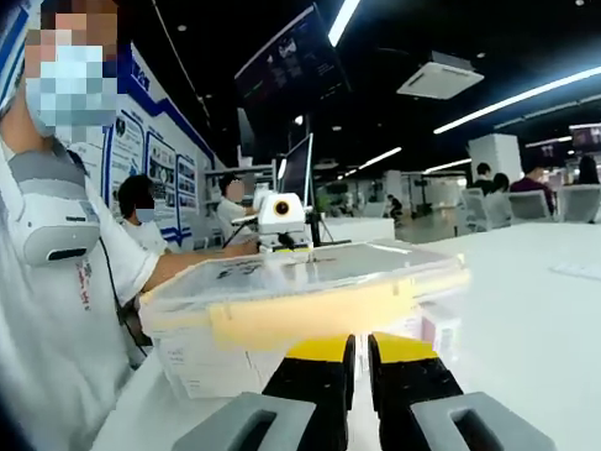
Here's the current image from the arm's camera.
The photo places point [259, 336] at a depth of 13.8 centimeters.
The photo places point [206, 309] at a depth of 13.7 centimeters.
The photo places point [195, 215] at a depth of 429.9 centimeters.
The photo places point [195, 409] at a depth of 15.5 centimeters.
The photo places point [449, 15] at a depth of 171.4 centimeters.
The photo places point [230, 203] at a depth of 268.3 centimeters.
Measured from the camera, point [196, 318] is 13.9 centimeters away.
